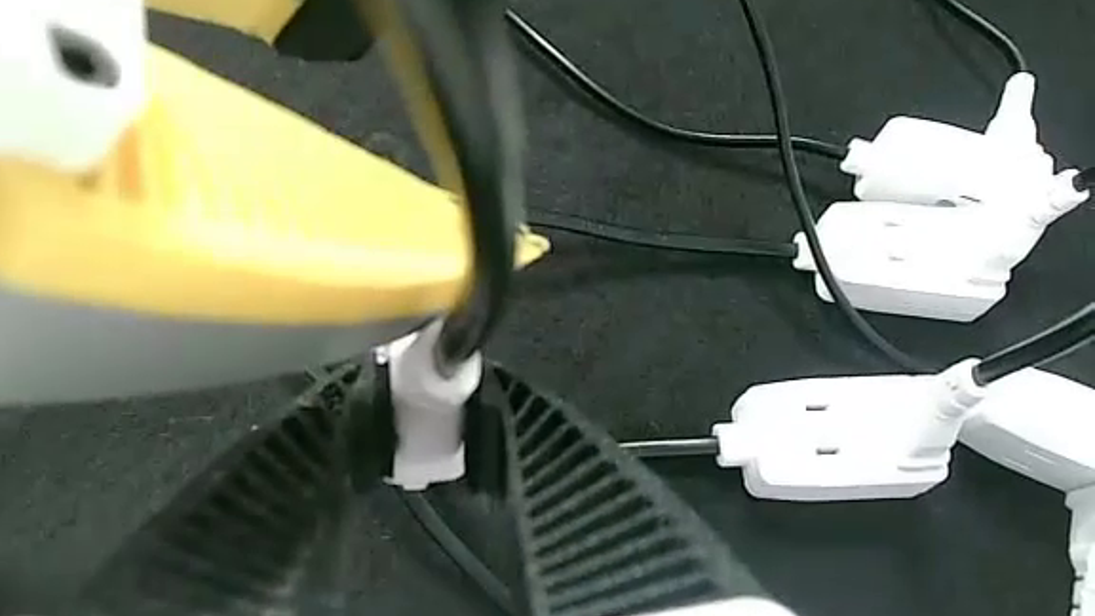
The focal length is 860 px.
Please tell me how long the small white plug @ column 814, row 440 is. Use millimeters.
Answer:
around 60 mm
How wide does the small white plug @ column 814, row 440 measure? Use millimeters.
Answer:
Just about 31 mm.
